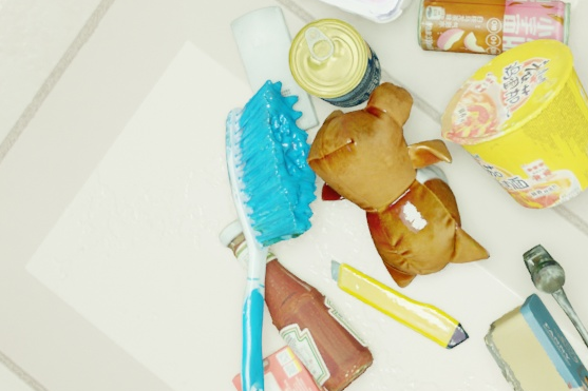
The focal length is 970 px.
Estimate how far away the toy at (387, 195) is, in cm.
94.6
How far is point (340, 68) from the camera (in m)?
0.916
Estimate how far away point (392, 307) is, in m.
0.993
